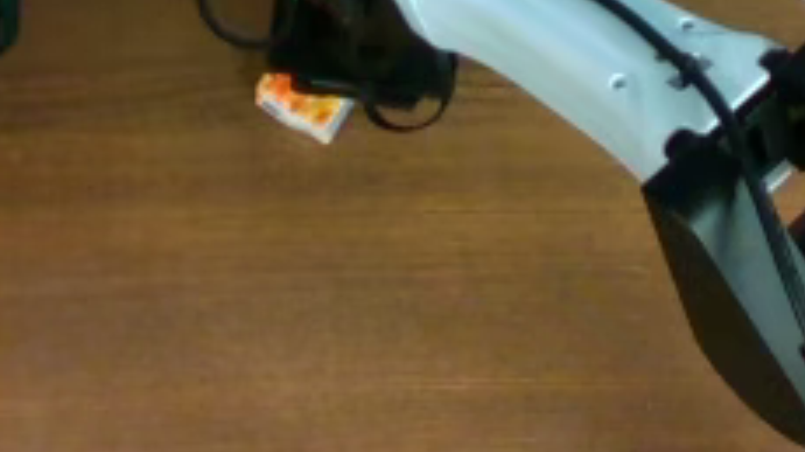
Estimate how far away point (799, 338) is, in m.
0.531
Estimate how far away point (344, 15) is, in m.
0.696
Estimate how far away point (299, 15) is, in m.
0.847
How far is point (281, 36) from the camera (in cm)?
84.2
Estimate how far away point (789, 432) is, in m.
0.574
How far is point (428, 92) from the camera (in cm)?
84.5
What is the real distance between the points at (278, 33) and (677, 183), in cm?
36.1
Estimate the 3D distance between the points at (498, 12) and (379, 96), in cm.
24.7
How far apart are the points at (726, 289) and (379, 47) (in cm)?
31.1
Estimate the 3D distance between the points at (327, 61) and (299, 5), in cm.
3.4
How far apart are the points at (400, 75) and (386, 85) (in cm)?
1.0
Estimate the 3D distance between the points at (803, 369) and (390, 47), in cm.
32.1
